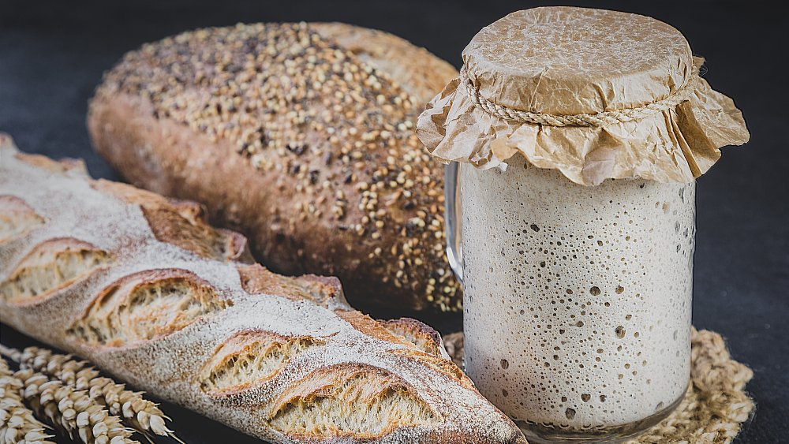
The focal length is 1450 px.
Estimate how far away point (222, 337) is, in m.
0.578
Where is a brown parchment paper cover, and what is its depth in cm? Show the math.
Position in the image: (590, 90)
Opposite edges: (441, 92), (739, 111)
Apparent size = √((739 - 441)² + (111 - 92)²) = 299 px
True size ≈ 10.5 cm
Depth = focal length × true size / apparent size = 1450 × 10.5 / 299 = 50.9 cm
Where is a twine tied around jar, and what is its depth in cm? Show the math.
Position in the image: (581, 117)
Opposite edges: (481, 108), (689, 96)
Apparent size = √((689 - 481)² + (108 - 96)²) = 208 px
True size ≈ 7.2 cm
Depth = focal length × true size / apparent size = 1450 × 7.2 / 208 = 50.2 cm
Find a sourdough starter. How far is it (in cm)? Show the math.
Position in the image: (577, 296)
Opposite edges: (522, 158), (615, 426)
Apparent size = √((615 - 522)² + (426 - 158)²) = 284 px
True size ≈ 10.6 cm
Depth = focal length × true size / apparent size = 1450 × 10.6 / 284 = 54.1 cm
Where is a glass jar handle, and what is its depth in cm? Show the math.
Position in the image: (454, 218)
Opposite edges: (450, 162), (460, 283)
Apparent size = √((460 - 450)² + (283 - 162)²) = 121 px
True size ≈ 5.1 cm
Depth = focal length × true size / apparent size = 1450 × 5.1 / 121 = 61.1 cm
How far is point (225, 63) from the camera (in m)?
0.760
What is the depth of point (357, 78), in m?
0.720
